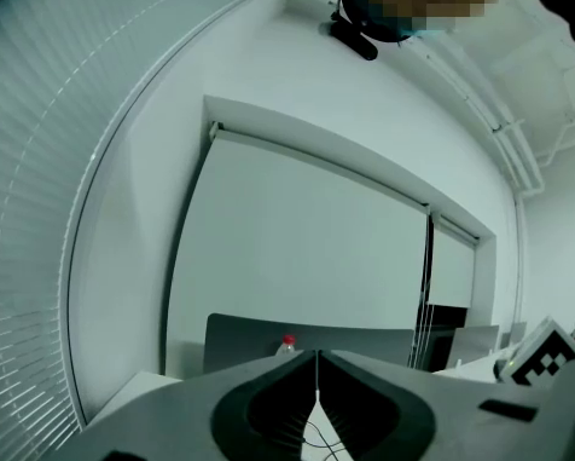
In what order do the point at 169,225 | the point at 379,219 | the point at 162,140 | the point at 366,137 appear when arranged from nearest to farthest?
the point at 162,140, the point at 169,225, the point at 366,137, the point at 379,219

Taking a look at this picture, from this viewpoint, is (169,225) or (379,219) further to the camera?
(379,219)

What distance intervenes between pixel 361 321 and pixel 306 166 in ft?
2.535

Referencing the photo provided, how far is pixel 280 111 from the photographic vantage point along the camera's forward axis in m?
0.685

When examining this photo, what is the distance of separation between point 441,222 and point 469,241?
0.516 meters

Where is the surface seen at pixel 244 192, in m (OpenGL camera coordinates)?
(-0.176, 0.155, -0.752)

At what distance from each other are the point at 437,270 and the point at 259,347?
1225mm

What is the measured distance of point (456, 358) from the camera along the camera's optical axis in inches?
23.23

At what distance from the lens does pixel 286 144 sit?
0.843 metres

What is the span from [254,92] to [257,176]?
351 mm

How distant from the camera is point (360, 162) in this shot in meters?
0.838

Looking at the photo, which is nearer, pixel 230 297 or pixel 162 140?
pixel 162 140

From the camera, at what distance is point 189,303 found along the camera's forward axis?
2.077ft

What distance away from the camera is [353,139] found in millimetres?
735

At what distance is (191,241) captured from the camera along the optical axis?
680mm

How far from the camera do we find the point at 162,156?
0.516 metres

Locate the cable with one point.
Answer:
(330, 445)

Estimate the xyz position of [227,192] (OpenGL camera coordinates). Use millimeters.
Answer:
(-243, 154, -741)
